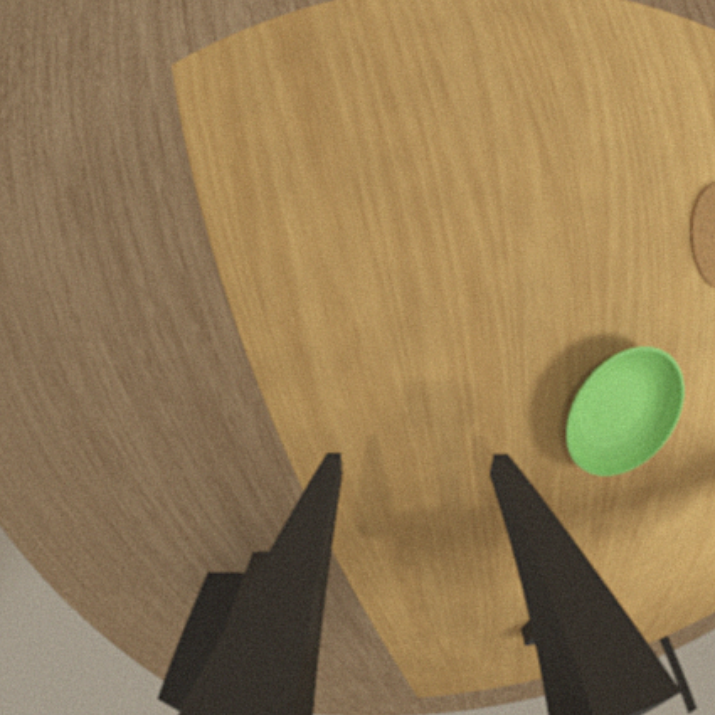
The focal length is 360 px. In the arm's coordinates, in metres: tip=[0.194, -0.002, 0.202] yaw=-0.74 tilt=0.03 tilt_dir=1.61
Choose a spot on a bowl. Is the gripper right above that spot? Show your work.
Bowl: at (624, 411)
Going straight down, the gripper lands at: (410, 364)
Gap right in the picture ≈ 0.199 m
Gap up in the picture ≈ -0.035 m
Picture right, in the arm's axes = (cos(yaw), sin(yaw)) = (cos(-0.74), sin(-0.74)) = (0.738, -0.674)
Picture up, in the arm's axes = (-sin(yaw), cos(yaw)) = (0.674, 0.738)
Move = gap right * picture right + gap up * picture up = 0.199 * (0.738, -0.674) + (-0.035) * (0.674, 0.738) = (0.123, -0.160) m
New position = tip + move = (0.194, -0.002) + (0.123, -0.160) = (0.317, -0.162) m
Length of the move = sqrt(0.123^2 + (-0.160)^2) = 0.202 m
Lined up (within 0.02 m)? 0.202 >= 0.02, so no
